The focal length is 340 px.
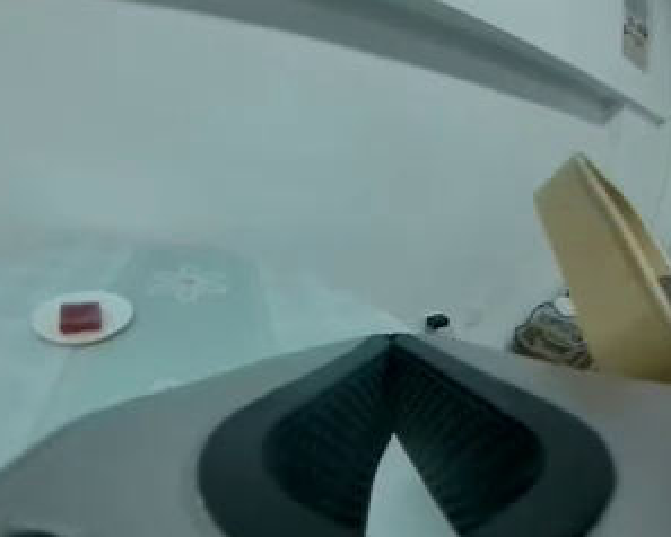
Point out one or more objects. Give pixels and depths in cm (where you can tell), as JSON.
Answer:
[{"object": "container", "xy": [617, 267]}, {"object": "plate", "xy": [80, 317], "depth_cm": 47.6}]

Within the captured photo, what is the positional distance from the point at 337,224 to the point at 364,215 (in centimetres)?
9.4

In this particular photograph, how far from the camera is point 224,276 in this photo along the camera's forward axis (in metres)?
0.748

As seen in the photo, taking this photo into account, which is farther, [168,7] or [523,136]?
[523,136]

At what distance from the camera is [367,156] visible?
0.993m

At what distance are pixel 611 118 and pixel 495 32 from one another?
113.8cm

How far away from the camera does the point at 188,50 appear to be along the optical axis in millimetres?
717

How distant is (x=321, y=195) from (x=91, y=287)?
632 millimetres

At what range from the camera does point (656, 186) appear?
1.775 metres

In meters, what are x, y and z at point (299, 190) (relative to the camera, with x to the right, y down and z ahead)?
(-0.106, -0.219, 0.958)

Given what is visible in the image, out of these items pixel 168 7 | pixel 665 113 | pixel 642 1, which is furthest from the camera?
pixel 665 113

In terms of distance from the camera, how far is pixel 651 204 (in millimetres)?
1805

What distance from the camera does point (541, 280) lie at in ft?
5.132

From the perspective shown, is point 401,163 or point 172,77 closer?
point 172,77

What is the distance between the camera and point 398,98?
95.9 centimetres

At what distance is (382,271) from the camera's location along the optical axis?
1.163m

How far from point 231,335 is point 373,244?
65.5 cm

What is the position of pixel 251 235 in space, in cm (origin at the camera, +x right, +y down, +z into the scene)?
(-23.5, -8.7, 95.6)
